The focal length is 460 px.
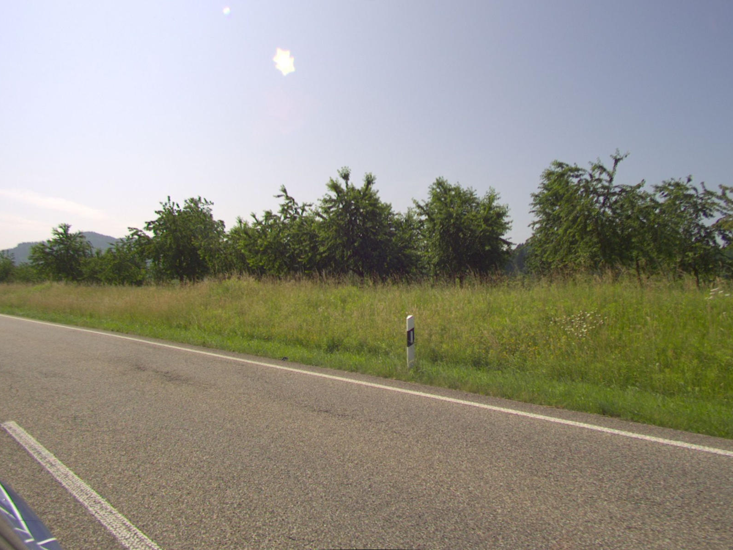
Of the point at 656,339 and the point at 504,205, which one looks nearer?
the point at 656,339

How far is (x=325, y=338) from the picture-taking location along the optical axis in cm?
1108

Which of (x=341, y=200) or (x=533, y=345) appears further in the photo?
(x=341, y=200)

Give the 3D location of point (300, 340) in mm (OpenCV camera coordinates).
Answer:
(-1635, 1579, 11385)

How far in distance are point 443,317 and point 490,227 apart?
12.8 m

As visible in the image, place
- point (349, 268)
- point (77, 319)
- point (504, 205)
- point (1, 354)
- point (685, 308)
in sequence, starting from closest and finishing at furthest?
point (685, 308) → point (1, 354) → point (77, 319) → point (504, 205) → point (349, 268)

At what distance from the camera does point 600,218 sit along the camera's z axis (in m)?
20.7

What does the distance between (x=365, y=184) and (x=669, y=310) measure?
69.1 feet

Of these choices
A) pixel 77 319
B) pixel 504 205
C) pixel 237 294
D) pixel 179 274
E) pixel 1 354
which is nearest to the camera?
pixel 1 354

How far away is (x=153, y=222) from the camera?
38106 millimetres

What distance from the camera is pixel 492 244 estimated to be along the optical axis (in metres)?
21.6

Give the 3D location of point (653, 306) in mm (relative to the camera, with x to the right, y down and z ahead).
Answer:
(5383, 580, 8489)

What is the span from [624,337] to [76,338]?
13.4 meters

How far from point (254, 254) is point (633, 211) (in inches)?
940

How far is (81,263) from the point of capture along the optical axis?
50.5m

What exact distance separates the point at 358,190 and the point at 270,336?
50.8ft

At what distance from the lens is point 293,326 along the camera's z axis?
12.4 meters

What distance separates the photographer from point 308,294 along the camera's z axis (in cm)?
1460

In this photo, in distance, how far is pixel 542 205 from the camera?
94.5 feet

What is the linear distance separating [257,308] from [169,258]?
26994mm

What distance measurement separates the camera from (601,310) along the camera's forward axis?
8.67 m

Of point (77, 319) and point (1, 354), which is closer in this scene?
point (1, 354)

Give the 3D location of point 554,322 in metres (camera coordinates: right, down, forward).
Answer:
(3.61, 0.89, 8.76)
